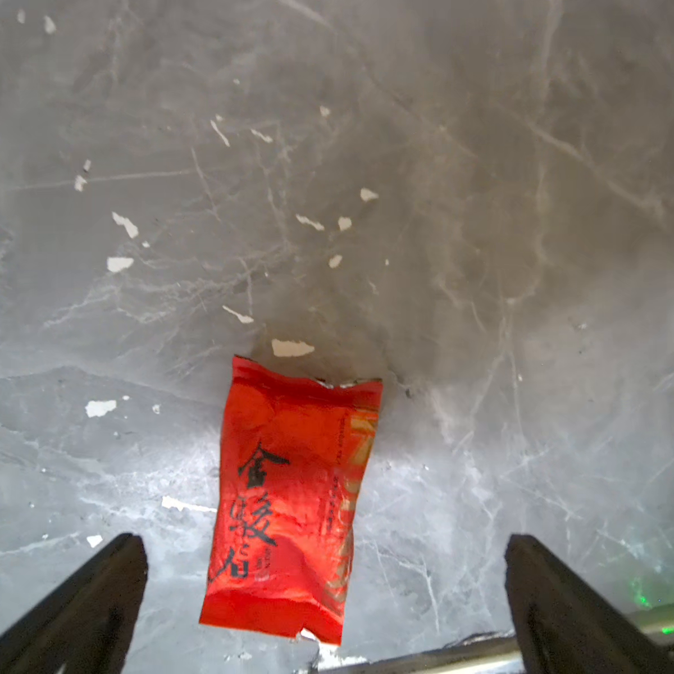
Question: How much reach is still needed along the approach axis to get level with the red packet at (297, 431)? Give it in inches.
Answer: 1.7

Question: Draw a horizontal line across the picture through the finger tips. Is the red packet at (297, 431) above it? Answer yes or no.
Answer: yes

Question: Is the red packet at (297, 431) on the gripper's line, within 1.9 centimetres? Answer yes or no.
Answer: yes

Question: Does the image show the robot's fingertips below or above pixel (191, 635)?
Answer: above

